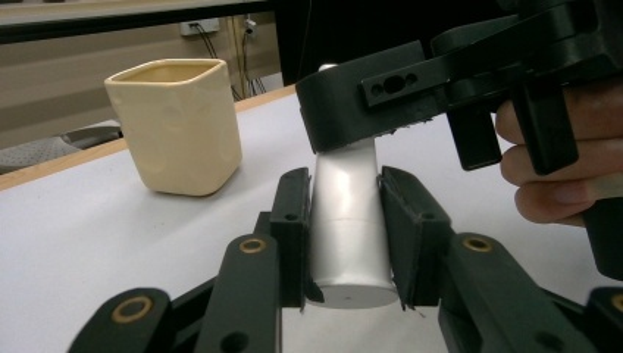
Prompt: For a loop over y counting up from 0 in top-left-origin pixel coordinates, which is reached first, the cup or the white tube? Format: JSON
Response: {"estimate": "the cup"}

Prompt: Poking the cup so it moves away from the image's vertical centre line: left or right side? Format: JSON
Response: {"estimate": "right"}

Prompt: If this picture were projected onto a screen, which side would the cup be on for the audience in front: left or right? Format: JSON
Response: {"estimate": "left"}

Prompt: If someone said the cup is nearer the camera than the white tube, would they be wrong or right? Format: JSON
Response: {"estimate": "wrong"}

